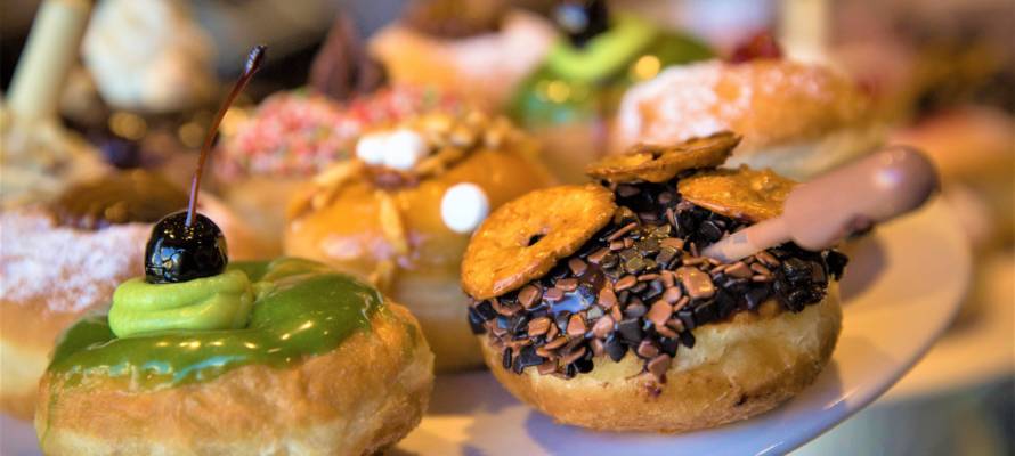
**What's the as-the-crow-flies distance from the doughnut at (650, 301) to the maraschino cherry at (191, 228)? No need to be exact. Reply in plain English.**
That's roughly 0.11m.

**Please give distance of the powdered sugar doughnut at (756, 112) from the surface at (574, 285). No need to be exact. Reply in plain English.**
My estimate is 0.13m.

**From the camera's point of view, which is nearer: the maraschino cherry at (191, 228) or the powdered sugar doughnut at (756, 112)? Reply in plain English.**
The maraschino cherry.

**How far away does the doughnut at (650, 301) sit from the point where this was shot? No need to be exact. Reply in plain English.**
0.35m.

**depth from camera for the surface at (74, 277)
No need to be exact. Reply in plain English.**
The camera is 0.43m from the surface at (74, 277).

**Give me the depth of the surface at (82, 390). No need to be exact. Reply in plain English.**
It's about 0.35m away.

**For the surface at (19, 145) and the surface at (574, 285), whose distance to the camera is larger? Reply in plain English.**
My answer is the surface at (19, 145).

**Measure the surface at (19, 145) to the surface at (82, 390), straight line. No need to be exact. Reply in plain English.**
Roughly 0.17m in a straight line.

